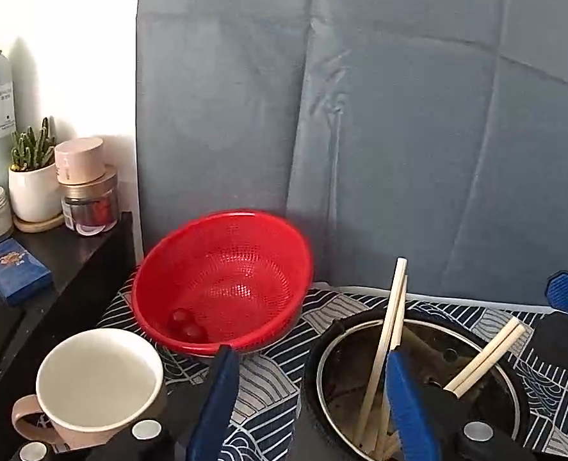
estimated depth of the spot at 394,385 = 102 millimetres
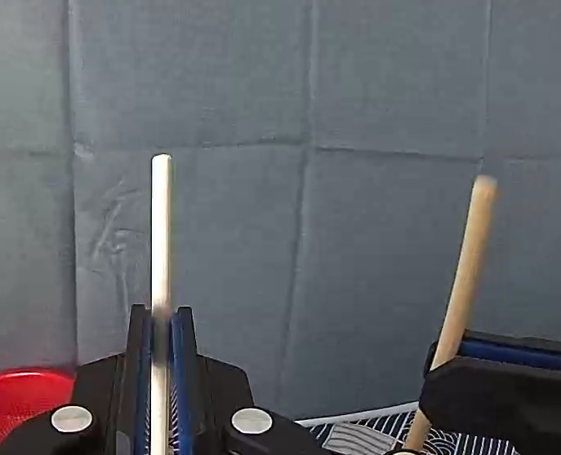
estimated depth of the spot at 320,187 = 447 millimetres
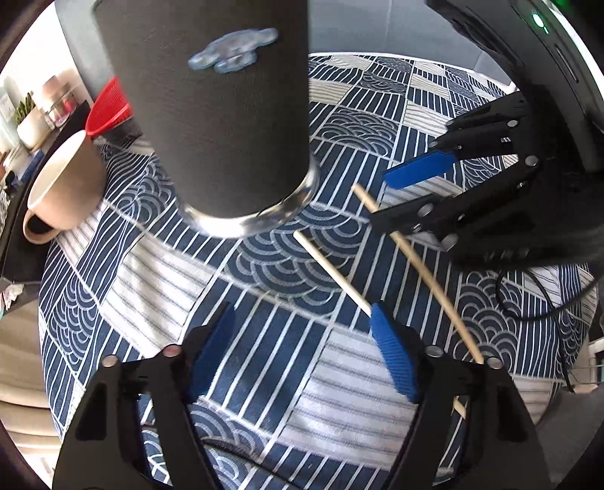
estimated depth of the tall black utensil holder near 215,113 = 78 millimetres
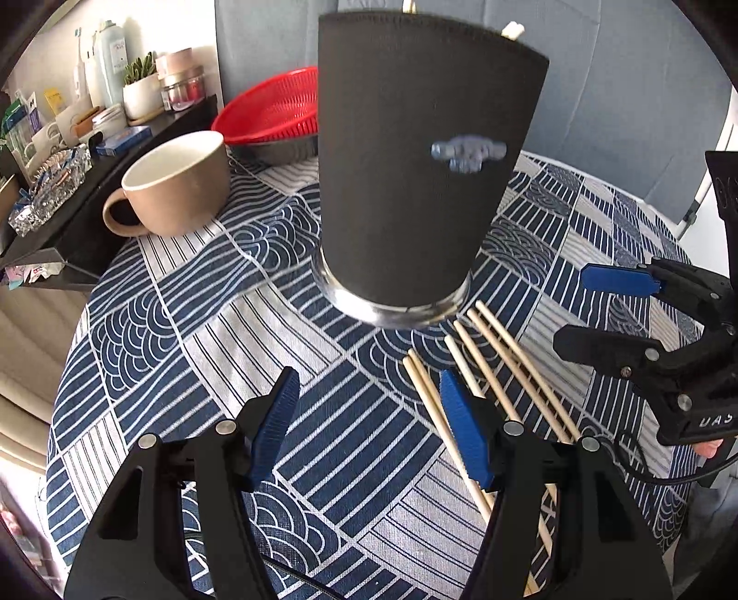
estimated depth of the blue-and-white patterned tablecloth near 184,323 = 161 millimetres
